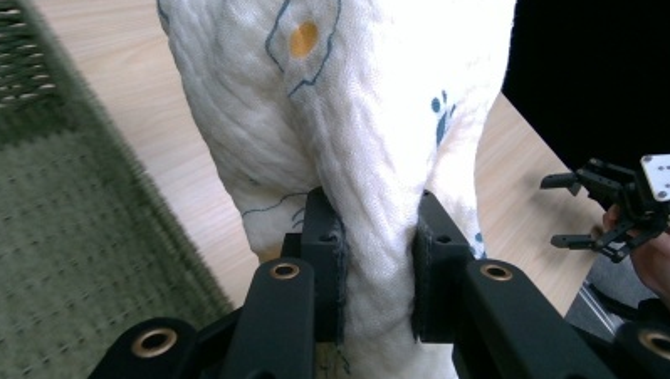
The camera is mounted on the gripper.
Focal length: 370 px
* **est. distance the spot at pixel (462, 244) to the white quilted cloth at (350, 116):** 1.4 inches.
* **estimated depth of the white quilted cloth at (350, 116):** 3.1 inches.
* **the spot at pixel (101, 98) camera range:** 12.8 inches.
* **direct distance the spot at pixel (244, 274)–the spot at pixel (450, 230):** 10.1 inches.
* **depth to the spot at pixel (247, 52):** 3.4 inches.
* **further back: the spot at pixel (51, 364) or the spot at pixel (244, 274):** The spot at pixel (244, 274).
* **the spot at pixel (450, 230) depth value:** 3.1 inches.
